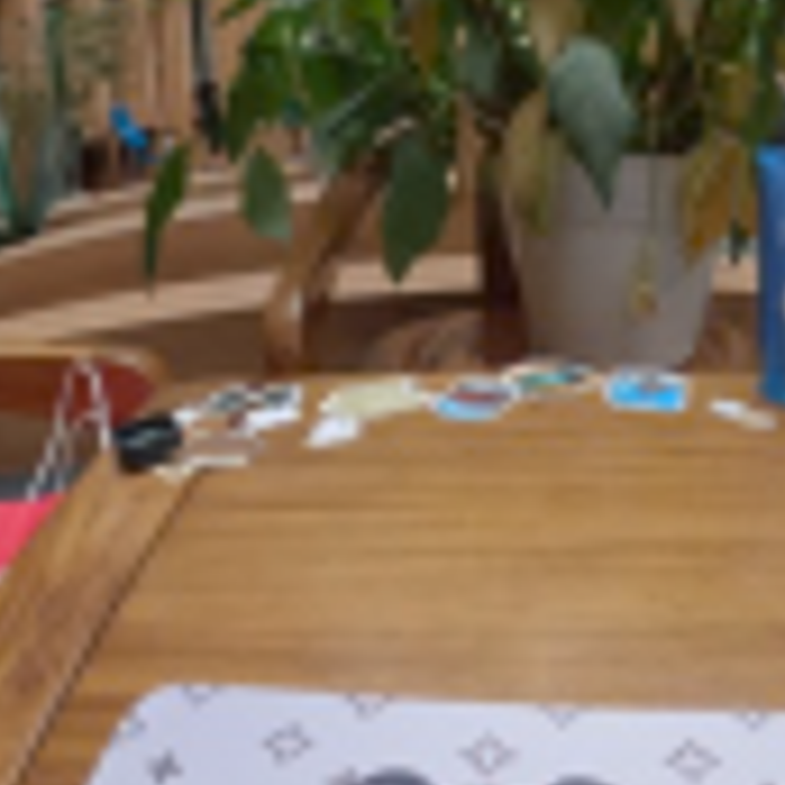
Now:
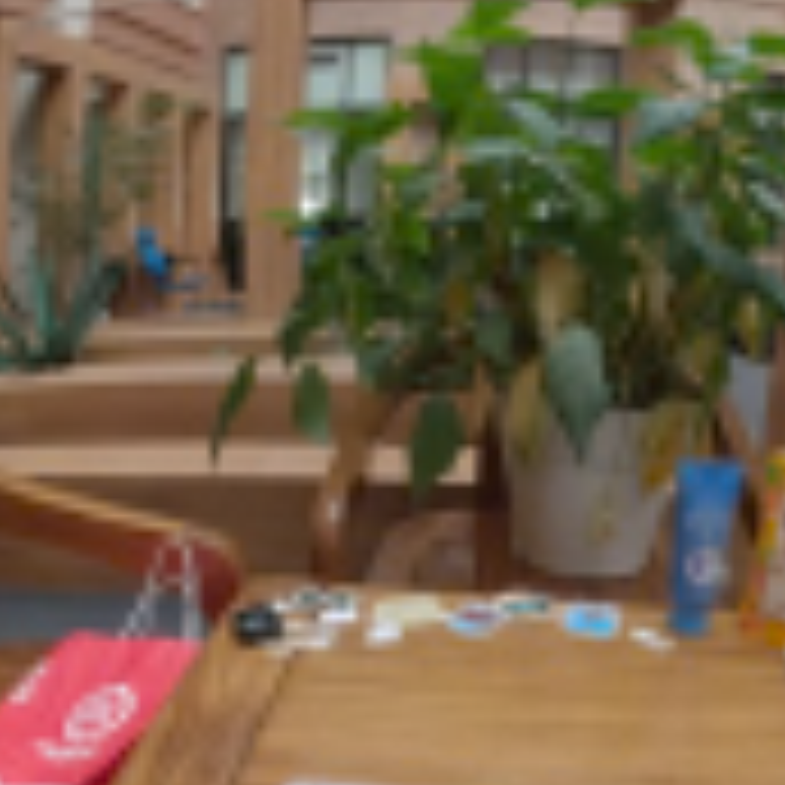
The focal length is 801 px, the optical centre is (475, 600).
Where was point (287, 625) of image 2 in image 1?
[193, 435]
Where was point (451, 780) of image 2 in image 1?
[435, 658]
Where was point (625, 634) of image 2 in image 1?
[700, 408]
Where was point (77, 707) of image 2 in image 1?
out of view
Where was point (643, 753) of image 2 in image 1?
[769, 585]
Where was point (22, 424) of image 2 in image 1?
out of view
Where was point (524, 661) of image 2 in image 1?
[553, 452]
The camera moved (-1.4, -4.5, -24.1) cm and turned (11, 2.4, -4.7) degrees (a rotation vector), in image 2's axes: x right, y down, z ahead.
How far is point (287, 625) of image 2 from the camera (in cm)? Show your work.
Same point in image 1: (193, 435)
Lens distortion: too large to triangulate
Depth ≈ 69.1 cm
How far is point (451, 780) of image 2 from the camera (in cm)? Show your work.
Same point in image 1: (435, 658)
Lens distortion: small
With the camera's turn undone = (435, 658) rotated by (-11, -2.4, 4.7) degrees = (388, 812)
Parallax in x = 388 − 451 = -63 px
Pixels from centre = 388 − 475 = -87 px
Depth = (focal length × move right − pixels from centre × move ahead) ÷ parallax = (801 × (-1.4) − (-87) × (-24.1)) ÷ (-63) = (-1121.4 − 2096.7) ÷ (-63) = -3218.1 ÷ (-63) = 51.1 cm
